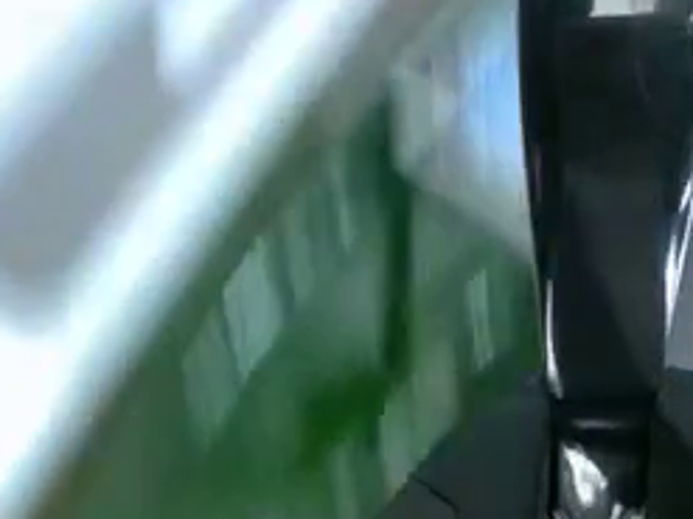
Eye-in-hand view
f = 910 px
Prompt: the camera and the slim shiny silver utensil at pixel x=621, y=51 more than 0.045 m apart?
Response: yes

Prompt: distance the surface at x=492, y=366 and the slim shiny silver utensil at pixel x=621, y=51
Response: 0.093 m

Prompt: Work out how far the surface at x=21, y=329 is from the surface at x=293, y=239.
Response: 0.072 m

